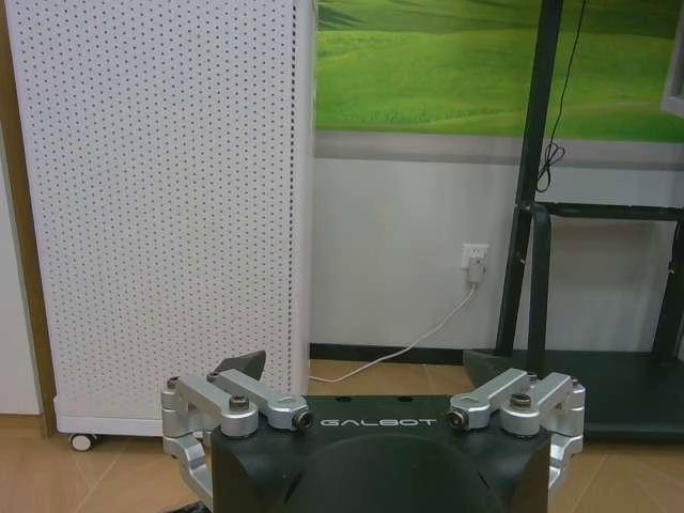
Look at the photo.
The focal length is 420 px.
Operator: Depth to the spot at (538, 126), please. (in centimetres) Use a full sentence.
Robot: Relative to the camera, the spot at (538, 126) sits at a depth of 114.9 centimetres.
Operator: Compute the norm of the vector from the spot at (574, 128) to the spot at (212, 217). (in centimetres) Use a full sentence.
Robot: The distance separating the spot at (574, 128) and the spot at (212, 217) is roughly 111.9 centimetres.
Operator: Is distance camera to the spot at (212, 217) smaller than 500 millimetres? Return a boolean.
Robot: False
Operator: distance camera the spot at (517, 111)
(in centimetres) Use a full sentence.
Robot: The spot at (517, 111) has a depth from the camera of 127.5 centimetres.
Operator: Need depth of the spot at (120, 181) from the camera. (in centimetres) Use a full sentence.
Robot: The spot at (120, 181) lies at roughly 82.3 centimetres from the camera.
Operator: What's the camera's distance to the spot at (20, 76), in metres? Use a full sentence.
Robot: Along the camera's viewing axis, the spot at (20, 76) is 0.780 metres out.
